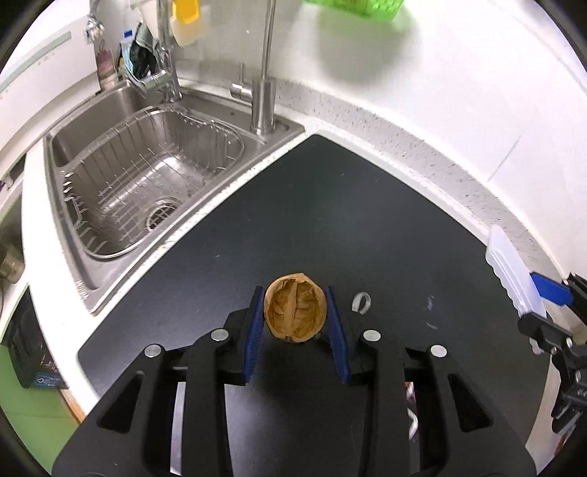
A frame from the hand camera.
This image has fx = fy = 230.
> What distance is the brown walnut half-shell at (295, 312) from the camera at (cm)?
11.5 cm
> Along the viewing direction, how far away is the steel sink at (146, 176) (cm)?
43.7 cm
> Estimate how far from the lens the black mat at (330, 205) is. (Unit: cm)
26.0 cm
